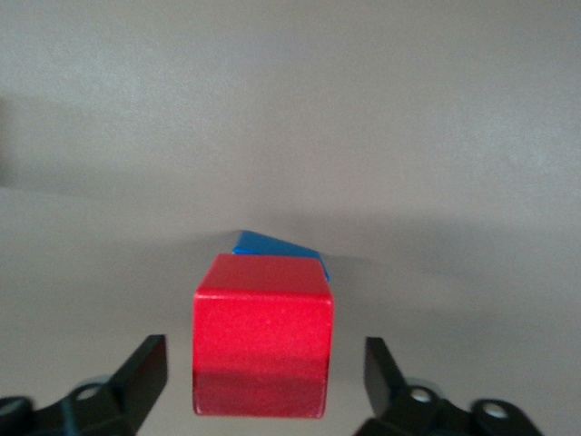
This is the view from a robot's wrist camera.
direct distance pixel (x=15, y=226)–pixel (x=339, y=264) (cm)	19.9
range pixel (x=253, y=53) to pixel (x=68, y=247) (cm)	16.1
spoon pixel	No spoon in view.
foreground pick, the red block vs pixel (x=19, y=189)	red block
Euclidean distance pixel (x=1, y=300) to the blue cube near (x=277, y=245) (cm)	17.6
